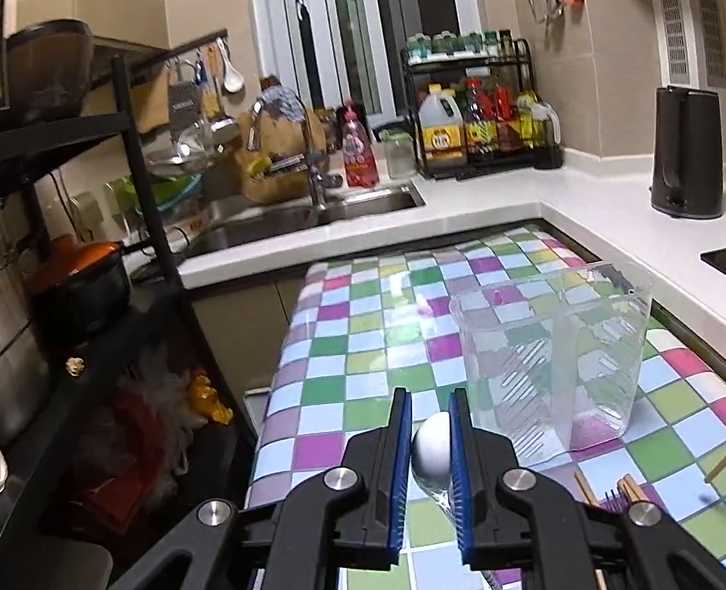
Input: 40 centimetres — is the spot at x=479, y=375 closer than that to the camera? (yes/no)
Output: Yes
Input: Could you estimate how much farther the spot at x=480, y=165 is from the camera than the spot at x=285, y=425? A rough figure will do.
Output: 70 centimetres
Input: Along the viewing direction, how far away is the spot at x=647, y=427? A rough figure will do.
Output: 29 centimetres
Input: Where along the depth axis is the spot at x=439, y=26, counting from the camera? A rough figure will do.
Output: 119 centimetres
